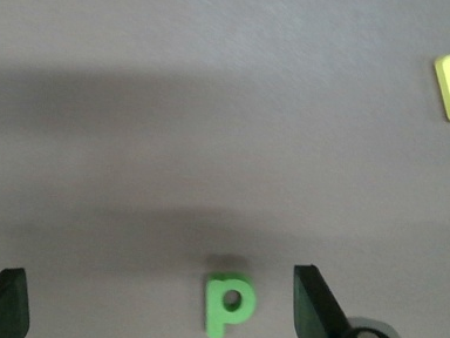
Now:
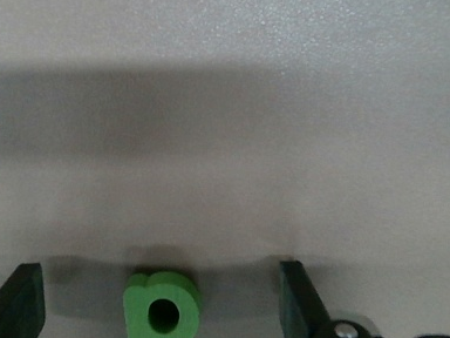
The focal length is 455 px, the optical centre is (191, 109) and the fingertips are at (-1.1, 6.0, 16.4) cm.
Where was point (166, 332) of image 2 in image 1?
[233, 311]
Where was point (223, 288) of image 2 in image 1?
[257, 277]
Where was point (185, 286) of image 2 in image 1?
[246, 281]
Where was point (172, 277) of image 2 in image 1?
[237, 275]
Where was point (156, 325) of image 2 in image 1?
[226, 306]
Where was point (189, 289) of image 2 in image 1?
[248, 282]
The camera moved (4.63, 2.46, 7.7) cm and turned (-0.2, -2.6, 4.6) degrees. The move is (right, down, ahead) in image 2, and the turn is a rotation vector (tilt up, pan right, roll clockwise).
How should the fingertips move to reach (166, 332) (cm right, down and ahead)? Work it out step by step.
Match in image 1: (233, 311)
Lens distortion: small
With the camera's turn undone = (233, 311) rotated by (0.2, 2.6, -4.6) degrees = (270, 305)
Disparity in x = 270 - 166 = 104 px
Pixels from centre = 270 - 191 = 79 px
Depth = (focal length * move right - pixels from centre * move ahead) / disparity = (455 * 4.63 - 79 * 7.7) / 104 = (2106.65 - 608.3) / 104 = 1498.35 / 104 = 14.4 cm
Right of the camera = (x - centre x) * depth / focal length = (166 - 191) * 14.4 / 455 = -0.8 cm
Down from the camera = (y - centre y) * depth / focal length = (332 - 109) * 14.4 / 455 = 7.1 cm
From the fingertips = (right, down, depth) - fingertips = (-0.8, 7.1, 14.4) - (-1.1, 6.0, 16.4) = (0.3, 1.1, -2.0) cm
Between the fingers? yes
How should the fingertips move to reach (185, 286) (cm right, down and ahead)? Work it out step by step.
Match in image 1: (246, 281)
Lens distortion: small
With the camera's turn undone = (246, 281) rotated by (0.2, 2.6, -4.6) degrees = (281, 275)
Disparity in x = 281 - 185 = 96 px
Pixels from centre = 281 - 191 = 90 px
Depth = (focal length * move right - pixels from centre * move ahead) / disparity = (455 * 4.63 - 90 * 7.7) / 96 = (2106.65 - 693) / 96 = 1413.65 / 96 = 14.7 cm
Right of the camera = (x - centre x) * depth / focal length = (185 - 191) * 14.7 / 455 = -0.2 cm
Down from the camera = (y - centre y) * depth / focal length = (286 - 109) * 14.7 / 455 = 5.7 cm
From the fingertips = (right, down, depth) - fingertips = (-0.2, 5.7, 14.7) - (-1.1, 6.0, 16.4) = (0.9, -0.3, -1.7) cm
Between the fingers? yes
